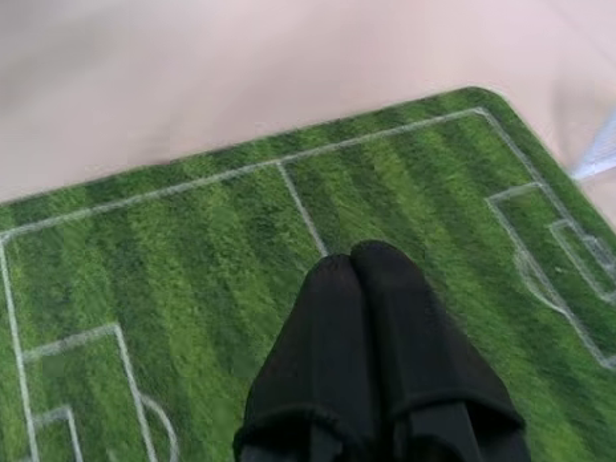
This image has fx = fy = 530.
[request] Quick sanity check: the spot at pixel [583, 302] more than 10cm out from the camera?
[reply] yes
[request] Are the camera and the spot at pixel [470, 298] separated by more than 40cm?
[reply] no
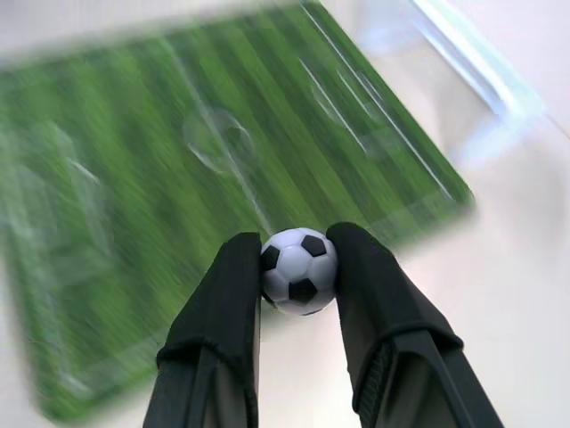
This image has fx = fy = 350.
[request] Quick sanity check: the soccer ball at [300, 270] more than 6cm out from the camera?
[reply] yes
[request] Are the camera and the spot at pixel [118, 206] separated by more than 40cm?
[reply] no
